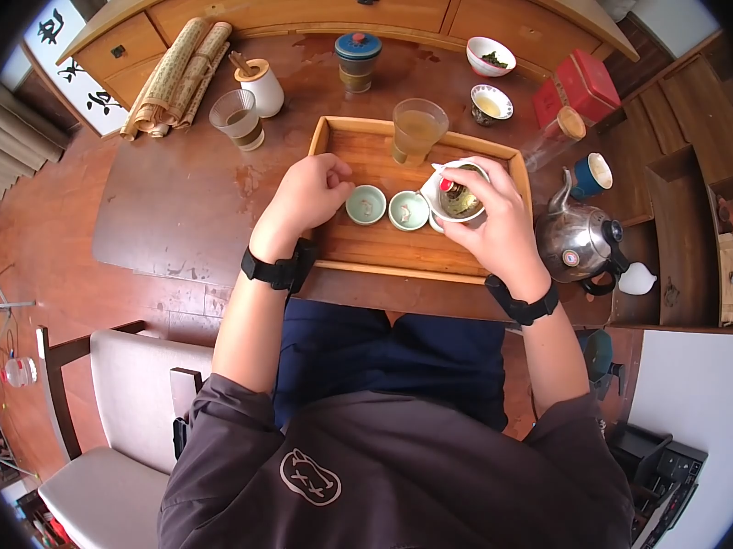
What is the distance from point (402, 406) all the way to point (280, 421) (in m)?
0.239

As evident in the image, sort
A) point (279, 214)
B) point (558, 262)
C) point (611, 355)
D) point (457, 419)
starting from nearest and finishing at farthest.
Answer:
1. point (279, 214)
2. point (457, 419)
3. point (558, 262)
4. point (611, 355)

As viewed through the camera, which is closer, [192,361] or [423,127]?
[423,127]

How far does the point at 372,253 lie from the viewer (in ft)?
1.362

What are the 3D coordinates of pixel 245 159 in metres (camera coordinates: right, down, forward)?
(-0.214, -0.204, 0.435)

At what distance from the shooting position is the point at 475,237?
0.969 feet

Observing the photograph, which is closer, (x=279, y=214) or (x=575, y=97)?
(x=279, y=214)

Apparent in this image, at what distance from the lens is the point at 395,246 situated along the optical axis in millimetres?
426

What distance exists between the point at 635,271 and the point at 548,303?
1.729 meters

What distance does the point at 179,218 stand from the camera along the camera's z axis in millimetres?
414

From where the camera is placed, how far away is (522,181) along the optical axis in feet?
1.333

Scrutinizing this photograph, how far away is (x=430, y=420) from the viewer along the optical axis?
0.335 metres

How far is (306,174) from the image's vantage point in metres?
0.302

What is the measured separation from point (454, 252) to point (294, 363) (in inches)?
12.90

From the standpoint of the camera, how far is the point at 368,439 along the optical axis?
0.314 metres

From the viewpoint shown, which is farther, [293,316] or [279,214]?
[293,316]

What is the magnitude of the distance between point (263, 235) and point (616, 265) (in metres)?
0.500

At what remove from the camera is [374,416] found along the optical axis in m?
0.357

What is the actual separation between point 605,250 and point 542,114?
0.348 m

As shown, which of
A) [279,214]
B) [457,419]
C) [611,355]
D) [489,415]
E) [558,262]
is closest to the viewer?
[279,214]

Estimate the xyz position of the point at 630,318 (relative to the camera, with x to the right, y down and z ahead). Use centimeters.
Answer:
(172.8, 27.3, 121.1)

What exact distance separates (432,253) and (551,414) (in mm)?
305

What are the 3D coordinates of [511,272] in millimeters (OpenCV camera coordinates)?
(157, -4, 277)
